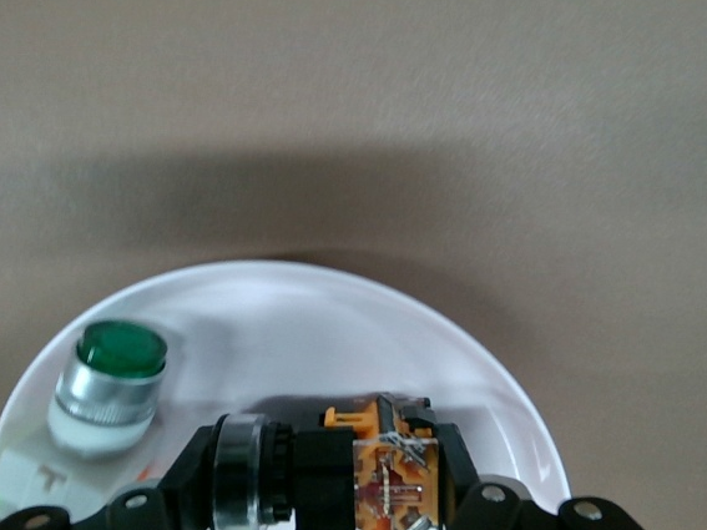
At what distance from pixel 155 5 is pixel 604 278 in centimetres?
15.9

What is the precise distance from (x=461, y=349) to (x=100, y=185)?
4.89 inches

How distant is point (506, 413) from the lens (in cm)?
15.2

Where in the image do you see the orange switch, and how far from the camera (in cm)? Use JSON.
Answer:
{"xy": [375, 480], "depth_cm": 13.3}

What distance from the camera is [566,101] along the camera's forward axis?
0.140 m

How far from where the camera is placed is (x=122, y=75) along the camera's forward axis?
0.146m

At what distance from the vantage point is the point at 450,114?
0.143m

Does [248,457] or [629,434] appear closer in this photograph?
[248,457]

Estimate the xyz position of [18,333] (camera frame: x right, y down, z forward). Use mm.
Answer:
(-114, 23, 164)

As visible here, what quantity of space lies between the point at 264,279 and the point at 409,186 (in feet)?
0.172

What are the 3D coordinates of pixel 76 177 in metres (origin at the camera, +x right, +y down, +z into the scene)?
(-0.087, -0.028, 0.153)

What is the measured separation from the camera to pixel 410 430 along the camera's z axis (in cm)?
14.2

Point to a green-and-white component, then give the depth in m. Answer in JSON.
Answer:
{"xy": [110, 384], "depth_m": 0.135}

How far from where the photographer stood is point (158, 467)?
0.167 m

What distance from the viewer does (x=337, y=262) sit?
0.154 metres

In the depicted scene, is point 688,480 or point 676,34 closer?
point 676,34

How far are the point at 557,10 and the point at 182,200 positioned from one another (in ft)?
0.408

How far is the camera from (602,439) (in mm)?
159

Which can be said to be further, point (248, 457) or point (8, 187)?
point (8, 187)
